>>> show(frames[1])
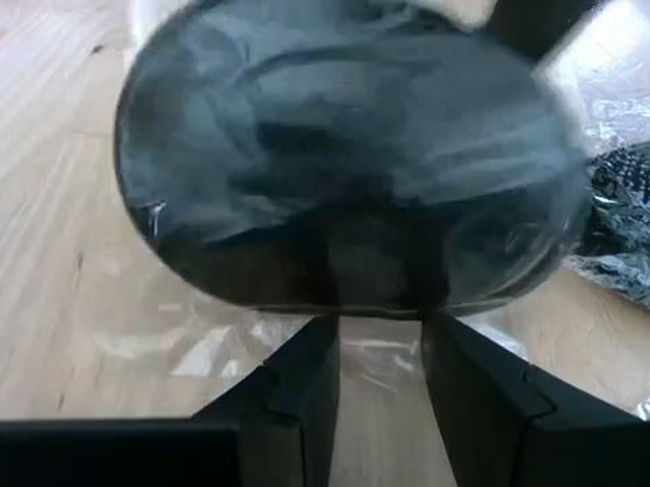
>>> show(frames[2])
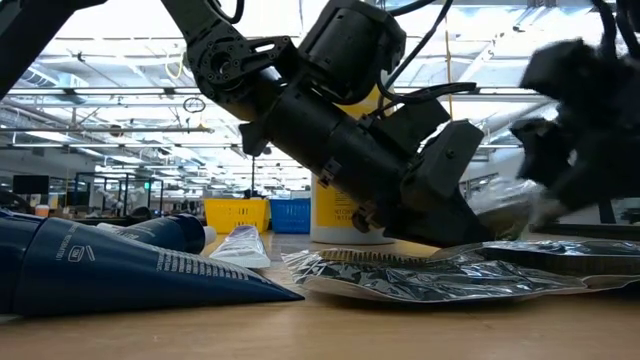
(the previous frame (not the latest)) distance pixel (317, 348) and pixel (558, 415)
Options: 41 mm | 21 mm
41 mm
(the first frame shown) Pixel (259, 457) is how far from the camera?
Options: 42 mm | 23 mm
42 mm
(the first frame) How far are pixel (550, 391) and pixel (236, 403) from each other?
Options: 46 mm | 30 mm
46 mm
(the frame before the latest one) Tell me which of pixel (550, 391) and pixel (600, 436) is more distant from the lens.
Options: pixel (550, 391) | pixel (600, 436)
pixel (550, 391)
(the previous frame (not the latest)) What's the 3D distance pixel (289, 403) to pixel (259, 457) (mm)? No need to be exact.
20 mm
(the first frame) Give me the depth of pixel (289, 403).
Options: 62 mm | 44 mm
62 mm
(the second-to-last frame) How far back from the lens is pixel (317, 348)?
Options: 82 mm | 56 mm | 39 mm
82 mm
